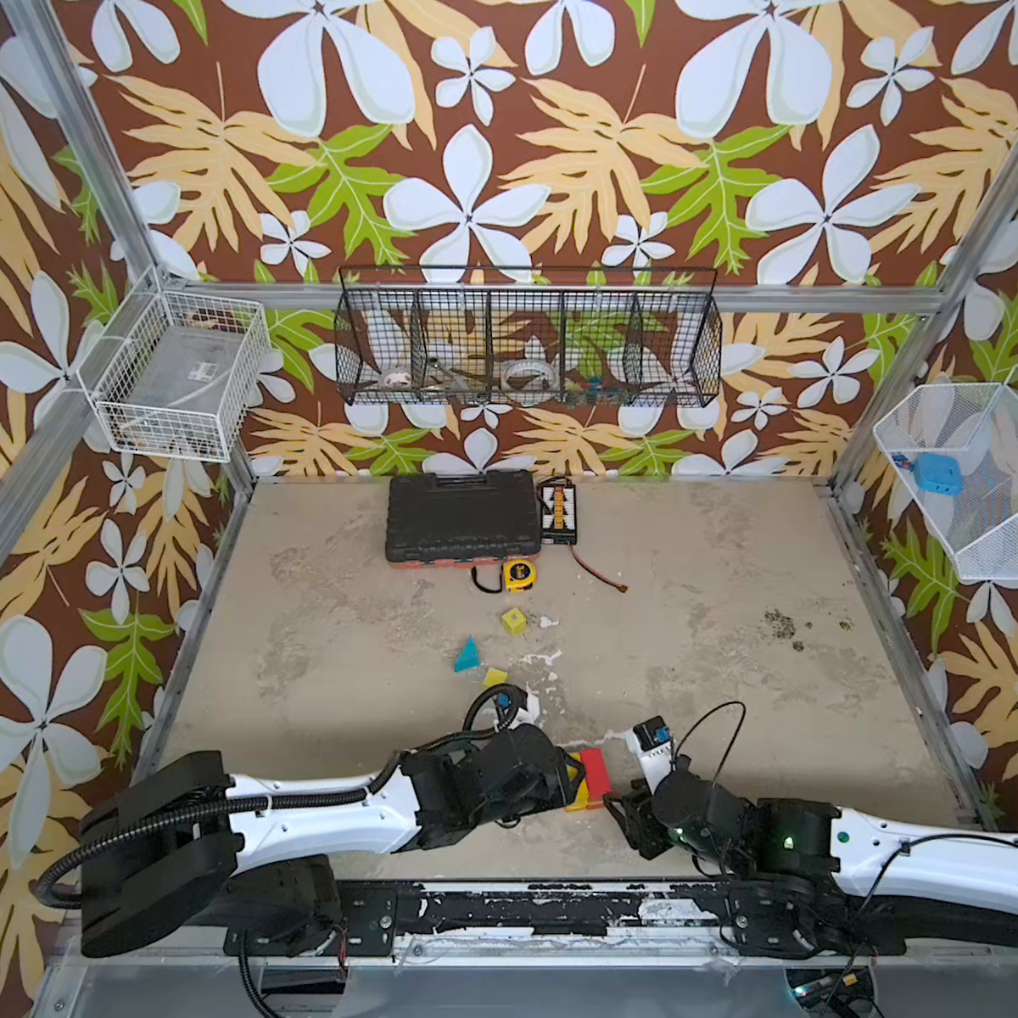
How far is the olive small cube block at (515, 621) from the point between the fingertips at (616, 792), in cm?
30.3
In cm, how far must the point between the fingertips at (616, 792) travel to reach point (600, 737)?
10.7
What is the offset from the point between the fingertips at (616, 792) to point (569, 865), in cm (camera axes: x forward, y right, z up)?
-0.5, -6.1, -9.2
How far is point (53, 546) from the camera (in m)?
0.743
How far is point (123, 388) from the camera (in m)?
0.825
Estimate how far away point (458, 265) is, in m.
0.927
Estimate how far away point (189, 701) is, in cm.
96.3
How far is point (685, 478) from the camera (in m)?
1.269
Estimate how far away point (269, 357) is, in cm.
104.5
